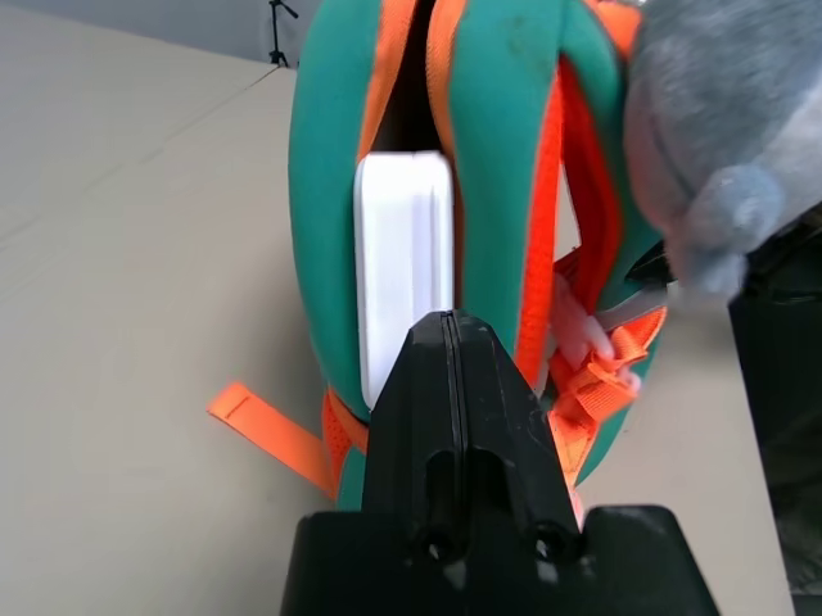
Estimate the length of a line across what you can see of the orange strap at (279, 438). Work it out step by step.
Physical span ≈ 2.3 cm
Endpoints: (269, 453), (291, 421)
Span in pixels = sqrt((291 - 269)^2 + (453 - 421)^2) = 39 px
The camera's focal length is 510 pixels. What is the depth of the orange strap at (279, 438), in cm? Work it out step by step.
Distance = focal length * physical span / span in pixels = 510 * 2.3 / 39 = 30.1 cm
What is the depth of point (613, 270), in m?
0.19
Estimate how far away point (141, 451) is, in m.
0.28
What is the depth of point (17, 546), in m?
0.23
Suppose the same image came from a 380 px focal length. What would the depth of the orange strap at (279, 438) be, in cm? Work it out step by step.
Distance = focal length * physical span / span in pixels = 380 * 2.3 / 39 = 22.4 cm
